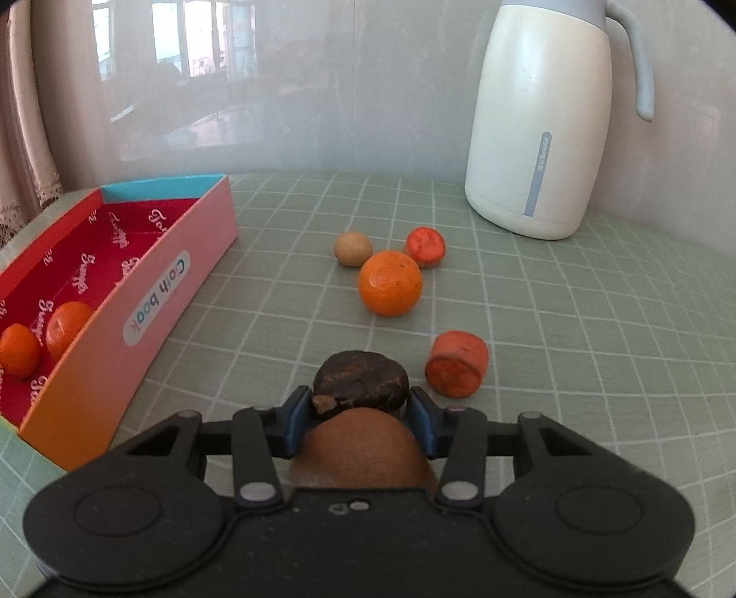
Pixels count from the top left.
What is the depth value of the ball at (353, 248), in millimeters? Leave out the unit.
236

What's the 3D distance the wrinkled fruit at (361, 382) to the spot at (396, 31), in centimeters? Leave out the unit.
37.1

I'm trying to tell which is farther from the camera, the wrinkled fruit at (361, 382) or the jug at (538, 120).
jug

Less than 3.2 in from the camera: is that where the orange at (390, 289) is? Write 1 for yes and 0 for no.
0

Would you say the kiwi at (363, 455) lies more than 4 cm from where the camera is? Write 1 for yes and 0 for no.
1

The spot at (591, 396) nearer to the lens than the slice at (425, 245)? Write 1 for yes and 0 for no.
1

